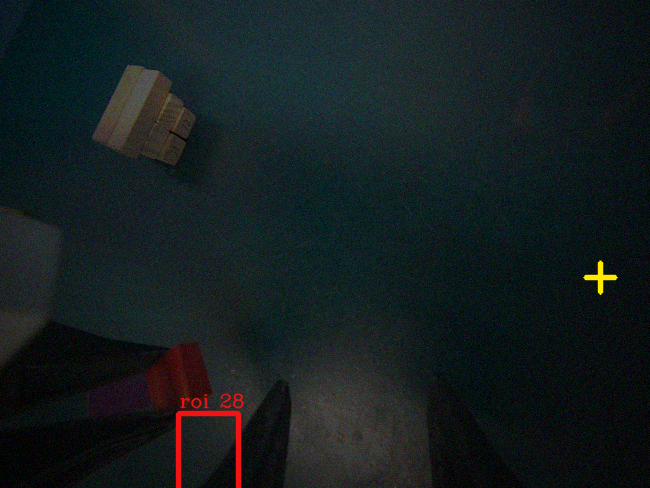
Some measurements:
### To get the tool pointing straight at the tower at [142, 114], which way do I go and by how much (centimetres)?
17.6cm left / 6.2cm up

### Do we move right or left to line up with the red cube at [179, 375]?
Left

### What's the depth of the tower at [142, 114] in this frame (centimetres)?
24.8cm

